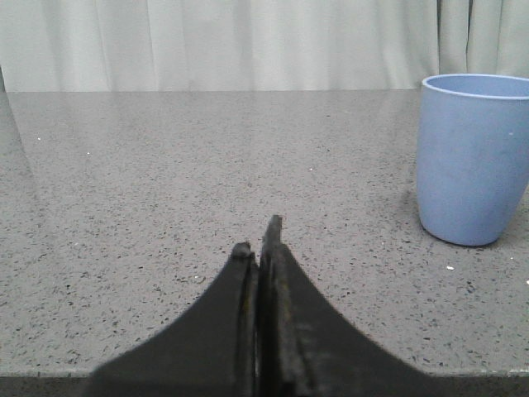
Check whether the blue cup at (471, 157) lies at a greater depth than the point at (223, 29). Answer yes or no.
No
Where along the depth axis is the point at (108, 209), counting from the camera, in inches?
13.3 in
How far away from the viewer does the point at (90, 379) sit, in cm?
5.5 cm
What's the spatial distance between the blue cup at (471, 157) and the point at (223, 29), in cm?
57.4 cm
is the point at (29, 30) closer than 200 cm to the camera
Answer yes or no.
Yes
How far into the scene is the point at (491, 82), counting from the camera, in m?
0.288 m
